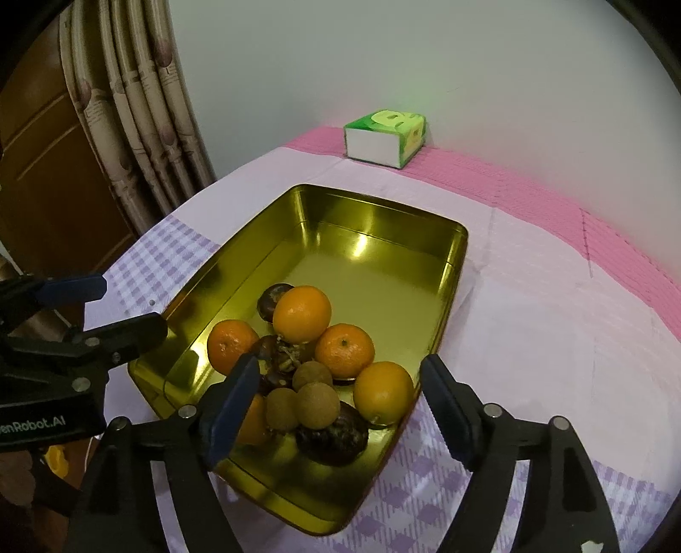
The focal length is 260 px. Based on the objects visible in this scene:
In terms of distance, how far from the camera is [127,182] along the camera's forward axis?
68.5cm

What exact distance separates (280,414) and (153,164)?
1.07m

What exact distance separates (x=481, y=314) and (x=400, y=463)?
0.440 ft

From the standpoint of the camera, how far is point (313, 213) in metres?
0.27

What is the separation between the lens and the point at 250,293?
227mm

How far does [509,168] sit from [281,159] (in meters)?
0.40

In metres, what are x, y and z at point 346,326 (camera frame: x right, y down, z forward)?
(0.005, 0.024, 0.170)

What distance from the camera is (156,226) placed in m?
0.33

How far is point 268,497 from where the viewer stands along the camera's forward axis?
120 mm

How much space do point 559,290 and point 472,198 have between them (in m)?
0.17

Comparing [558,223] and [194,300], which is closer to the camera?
[194,300]

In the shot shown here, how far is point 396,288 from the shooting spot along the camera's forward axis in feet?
0.72

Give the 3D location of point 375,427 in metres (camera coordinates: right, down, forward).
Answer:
(0.023, 0.089, 0.151)

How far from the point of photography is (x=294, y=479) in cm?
13.2

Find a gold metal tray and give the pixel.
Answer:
(451, 272)

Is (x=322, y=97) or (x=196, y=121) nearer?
(x=322, y=97)

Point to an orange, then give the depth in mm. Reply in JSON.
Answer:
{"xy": [383, 392], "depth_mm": 134}

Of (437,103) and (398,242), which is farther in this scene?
(437,103)

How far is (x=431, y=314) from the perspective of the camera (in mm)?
201
